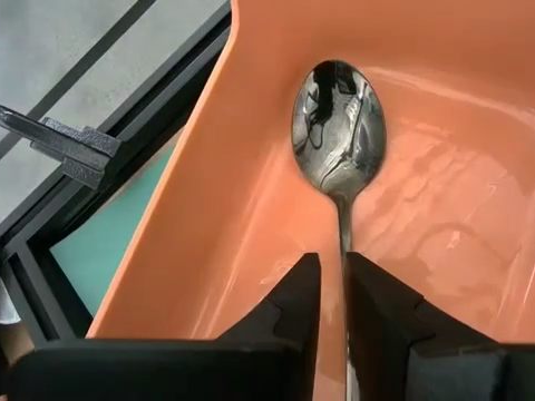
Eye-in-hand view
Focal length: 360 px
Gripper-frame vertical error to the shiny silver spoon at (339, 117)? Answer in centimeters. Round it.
Up 4 cm.

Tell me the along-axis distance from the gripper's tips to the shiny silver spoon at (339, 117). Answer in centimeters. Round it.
5 cm.

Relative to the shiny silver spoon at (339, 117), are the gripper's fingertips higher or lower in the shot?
Lower.

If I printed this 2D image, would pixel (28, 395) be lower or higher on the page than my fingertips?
Lower.

